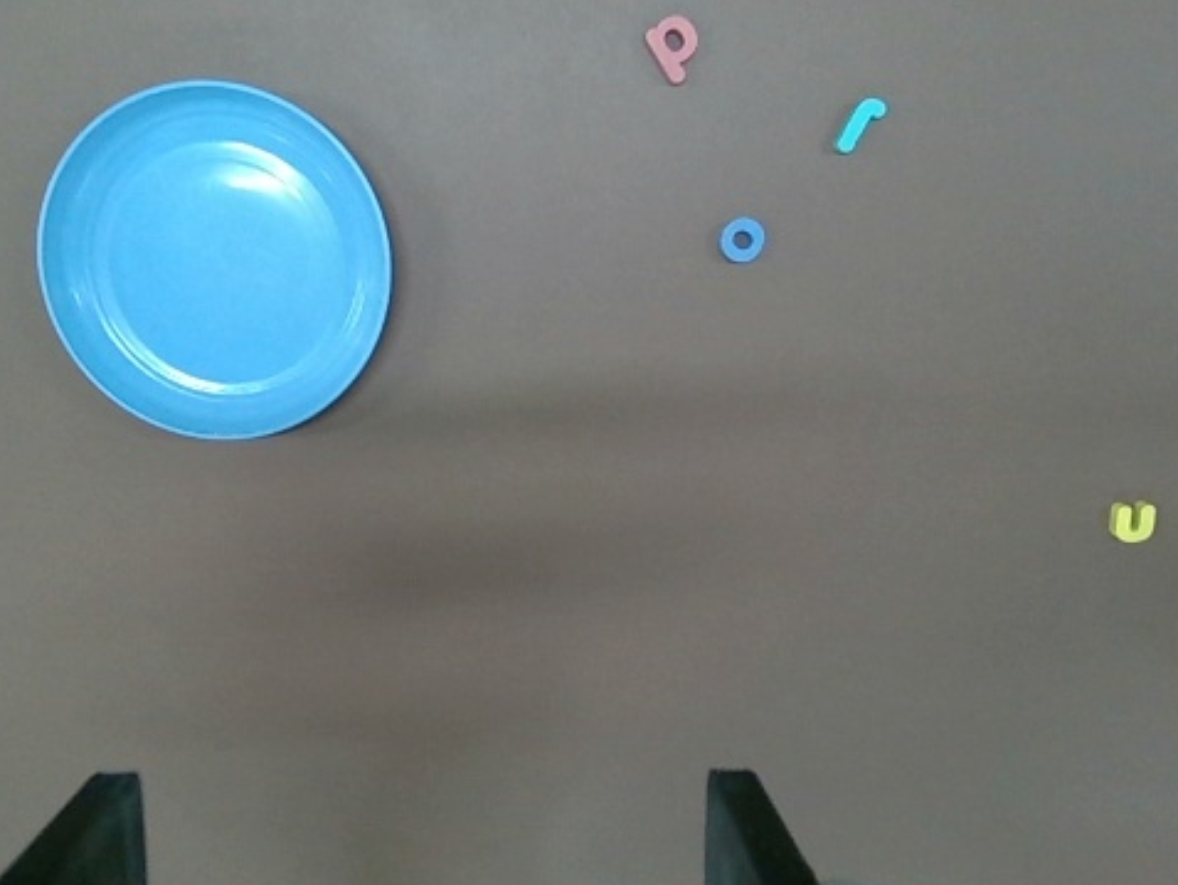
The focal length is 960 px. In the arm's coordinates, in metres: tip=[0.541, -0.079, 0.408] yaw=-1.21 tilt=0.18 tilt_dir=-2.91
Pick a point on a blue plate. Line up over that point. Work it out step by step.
Blue plate: pixel (215, 260)
Spot straight below the gripper: (485, 351)
Gap right in the image: about -0.153 m
Gap up in the image: about 0.058 m
Image right, in the arm's axes = (cos(yaw), sin(yaw)) = (cos(-1.21), sin(-1.21)) = (0.353, -0.936)
Image up, in the arm's axes = (-sin(yaw), cos(yaw)) = (0.936, 0.353)
Move = gap right * image right + gap up * image up = -0.153 * (0.353, -0.936) + 0.058 * (0.936, 0.353) = (0.000, 0.164) m
Goal = tip + move = (0.541, -0.079) + (0.000, 0.164) = (0.541, 0.085) m
Distance to move = sqrt(0.000^2 + 0.164^2) = 0.164 m
Already lined up (within 0.02 m)? 0.164 >= 0.02, so no
